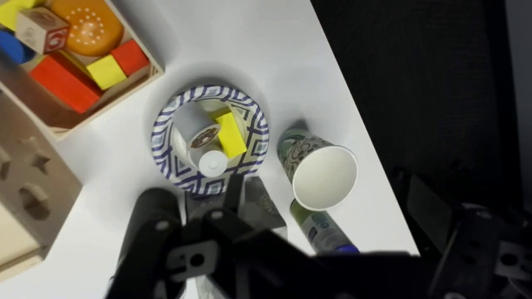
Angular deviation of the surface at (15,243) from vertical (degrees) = 86
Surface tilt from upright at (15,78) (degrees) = 6
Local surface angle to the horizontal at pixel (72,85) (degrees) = 2
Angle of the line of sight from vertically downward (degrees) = 27
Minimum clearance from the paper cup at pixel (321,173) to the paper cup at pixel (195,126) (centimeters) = 9.1
